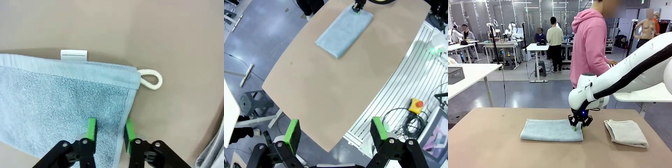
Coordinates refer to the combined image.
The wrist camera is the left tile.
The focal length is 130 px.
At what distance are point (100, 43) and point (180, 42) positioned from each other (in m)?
0.085

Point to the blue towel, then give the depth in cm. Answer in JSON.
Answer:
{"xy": [59, 104], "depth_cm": 14.8}

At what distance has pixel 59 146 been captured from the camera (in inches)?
3.53

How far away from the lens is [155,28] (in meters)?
0.115

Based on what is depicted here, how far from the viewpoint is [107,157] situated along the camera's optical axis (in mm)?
163

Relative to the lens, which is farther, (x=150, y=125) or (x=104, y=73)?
(x=150, y=125)

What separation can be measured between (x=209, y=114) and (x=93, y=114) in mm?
165

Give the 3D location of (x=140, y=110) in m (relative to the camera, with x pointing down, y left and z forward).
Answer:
(0.028, -0.033, 0.147)

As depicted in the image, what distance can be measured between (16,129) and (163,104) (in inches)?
9.66

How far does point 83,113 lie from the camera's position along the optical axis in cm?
14.7

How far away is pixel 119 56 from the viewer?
0.418ft

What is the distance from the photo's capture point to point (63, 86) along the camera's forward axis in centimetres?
13.8

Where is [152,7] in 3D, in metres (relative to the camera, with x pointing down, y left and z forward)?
(-0.082, -0.041, 0.108)

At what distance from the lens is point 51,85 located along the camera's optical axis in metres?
0.138

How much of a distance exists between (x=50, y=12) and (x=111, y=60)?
0.297 feet

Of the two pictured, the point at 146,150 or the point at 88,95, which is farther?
the point at 88,95

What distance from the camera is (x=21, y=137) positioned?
176mm

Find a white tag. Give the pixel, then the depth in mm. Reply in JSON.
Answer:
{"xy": [74, 55], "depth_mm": 128}
